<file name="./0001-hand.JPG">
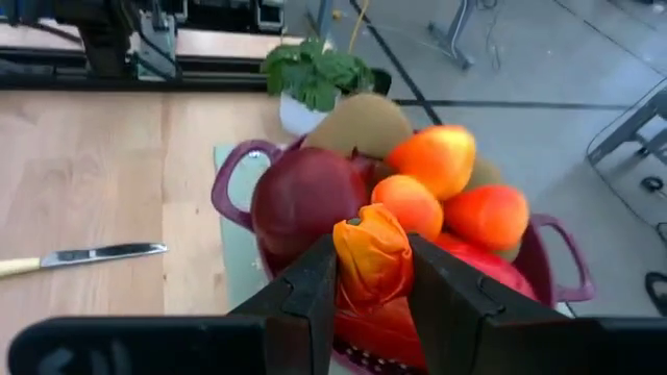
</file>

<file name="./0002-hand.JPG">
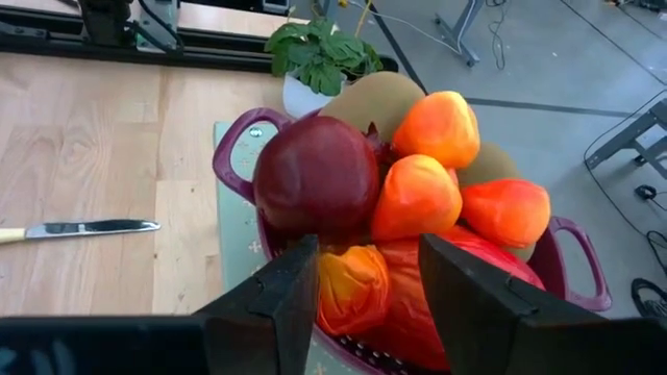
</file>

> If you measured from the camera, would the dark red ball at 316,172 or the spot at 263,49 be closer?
dark red ball at 316,172
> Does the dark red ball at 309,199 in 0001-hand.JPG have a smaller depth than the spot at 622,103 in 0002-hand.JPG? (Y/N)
Y
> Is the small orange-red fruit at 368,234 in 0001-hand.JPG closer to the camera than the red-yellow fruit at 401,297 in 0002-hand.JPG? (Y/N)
Y
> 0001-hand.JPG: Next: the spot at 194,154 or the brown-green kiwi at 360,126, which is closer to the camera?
brown-green kiwi at 360,126
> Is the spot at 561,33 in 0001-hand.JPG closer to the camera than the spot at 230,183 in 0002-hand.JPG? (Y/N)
N
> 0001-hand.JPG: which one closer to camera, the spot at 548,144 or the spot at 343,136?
spot at 343,136
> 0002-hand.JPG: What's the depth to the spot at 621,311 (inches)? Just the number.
61.8
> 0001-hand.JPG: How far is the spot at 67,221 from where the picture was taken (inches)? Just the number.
13.7
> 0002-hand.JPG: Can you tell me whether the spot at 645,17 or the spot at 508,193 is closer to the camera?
spot at 508,193
